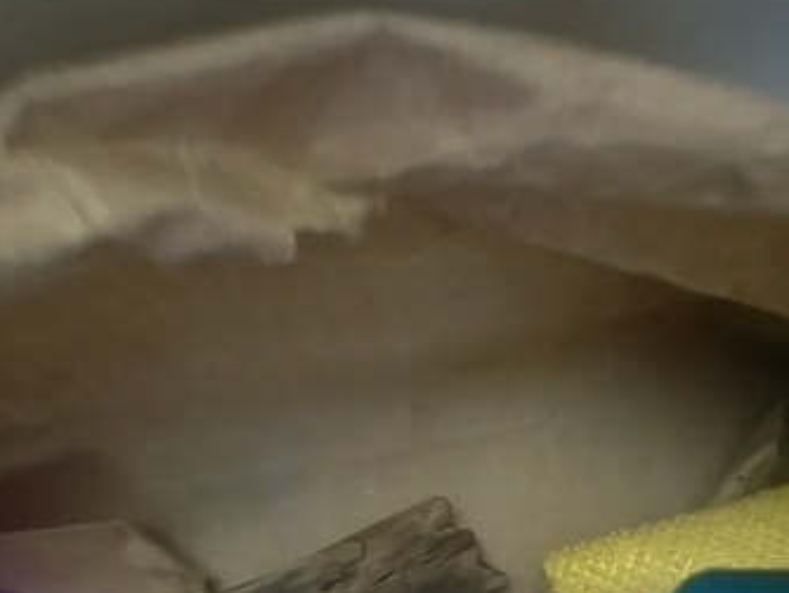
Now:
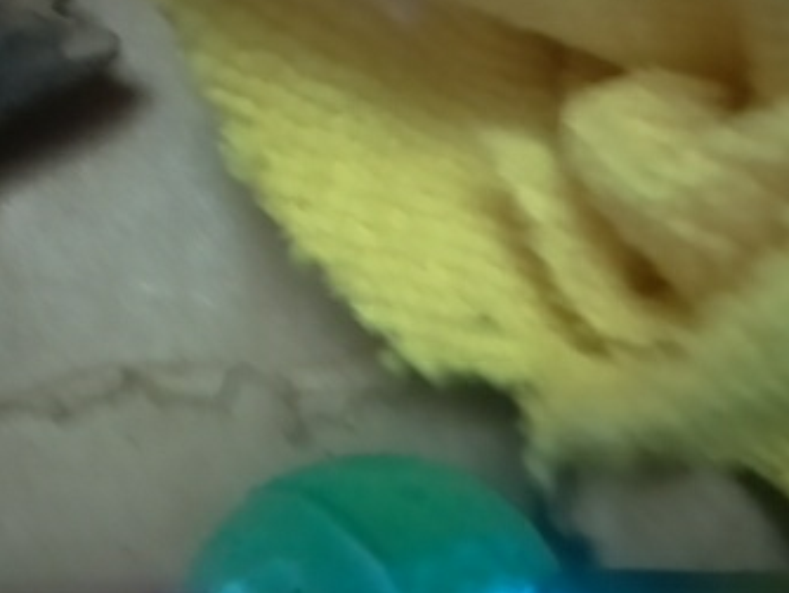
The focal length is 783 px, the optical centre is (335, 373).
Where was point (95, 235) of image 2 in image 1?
out of view
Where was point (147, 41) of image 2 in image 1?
[507, 559]
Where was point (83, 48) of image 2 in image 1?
[492, 585]
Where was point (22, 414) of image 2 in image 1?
out of view
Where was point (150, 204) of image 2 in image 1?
out of view
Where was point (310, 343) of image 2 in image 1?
out of view
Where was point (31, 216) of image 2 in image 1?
out of view
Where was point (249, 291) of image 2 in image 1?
out of view
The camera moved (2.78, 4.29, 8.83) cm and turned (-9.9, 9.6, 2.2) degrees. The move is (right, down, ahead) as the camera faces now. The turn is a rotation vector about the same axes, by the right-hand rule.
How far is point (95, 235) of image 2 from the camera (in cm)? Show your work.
Same point in image 1: out of view, so can't triangulate
Depth by eye ≈ 7.8 cm
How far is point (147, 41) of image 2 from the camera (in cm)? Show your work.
Same point in image 1: (507, 559)
Lens distortion: small
Corrected for the turn = (507, 559) rotated by (9.9, -9.6, -2.2) degrees = (374, 414)
Parallax in y = 414 - 41 = 373 px
Pixels from centre = 414 - 373 = 41 px
Depth = (focal length * move down - pixels from centre * move ahead) / parallax = (783 * 4.29 - 41 * 8.83) / 373 = (3359.07 - 362.03) / 373 = 2997.04 / 373 = 8.0 cm
